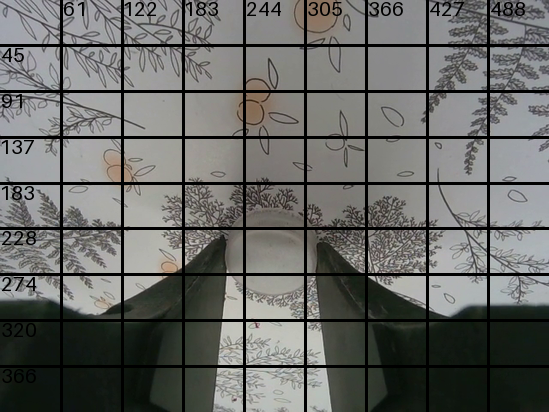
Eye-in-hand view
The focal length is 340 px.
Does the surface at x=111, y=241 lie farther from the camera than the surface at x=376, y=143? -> Yes
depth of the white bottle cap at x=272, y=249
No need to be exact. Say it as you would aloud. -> Fourteen centimetres
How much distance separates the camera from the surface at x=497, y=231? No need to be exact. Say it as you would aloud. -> Fourteen centimetres
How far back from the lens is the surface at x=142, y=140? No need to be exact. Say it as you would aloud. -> Thirteen centimetres
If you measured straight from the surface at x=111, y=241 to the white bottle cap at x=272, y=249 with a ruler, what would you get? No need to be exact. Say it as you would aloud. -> Eight centimetres
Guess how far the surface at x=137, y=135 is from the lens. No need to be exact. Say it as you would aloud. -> Thirteen centimetres
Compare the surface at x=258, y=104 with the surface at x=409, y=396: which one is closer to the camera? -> The surface at x=409, y=396
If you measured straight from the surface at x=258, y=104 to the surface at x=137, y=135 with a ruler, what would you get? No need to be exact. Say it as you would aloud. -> Five centimetres
